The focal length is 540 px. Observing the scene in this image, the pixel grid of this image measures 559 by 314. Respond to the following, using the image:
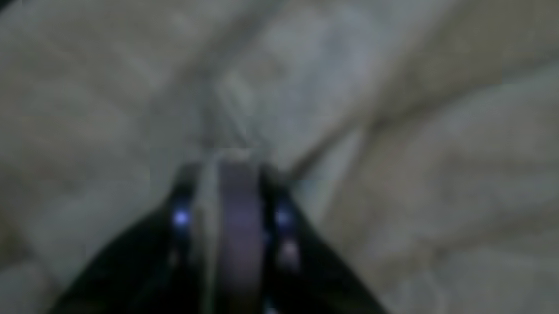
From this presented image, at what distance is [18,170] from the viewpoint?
0.539ft

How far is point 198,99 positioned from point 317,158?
4.0 cm

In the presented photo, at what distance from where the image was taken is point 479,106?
167mm

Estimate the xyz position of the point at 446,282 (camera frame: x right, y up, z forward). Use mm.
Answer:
(51, -39, 171)

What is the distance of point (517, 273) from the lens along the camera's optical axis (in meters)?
0.172

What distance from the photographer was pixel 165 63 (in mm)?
162

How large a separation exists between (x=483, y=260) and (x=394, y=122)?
51 millimetres

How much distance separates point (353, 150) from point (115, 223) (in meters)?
0.077

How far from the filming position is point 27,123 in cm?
16.3

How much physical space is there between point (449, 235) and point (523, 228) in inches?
0.85

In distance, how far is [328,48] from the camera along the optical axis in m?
0.163

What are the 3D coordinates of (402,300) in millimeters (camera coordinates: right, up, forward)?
(38, -45, 172)

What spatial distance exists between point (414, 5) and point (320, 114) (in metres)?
0.039

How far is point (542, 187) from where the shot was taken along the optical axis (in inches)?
6.65

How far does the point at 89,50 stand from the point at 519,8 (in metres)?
0.123

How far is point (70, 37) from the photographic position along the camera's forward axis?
161mm

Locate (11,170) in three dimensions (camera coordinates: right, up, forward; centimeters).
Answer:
(-8.4, -0.4, 16.4)

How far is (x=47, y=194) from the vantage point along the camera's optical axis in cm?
16.5
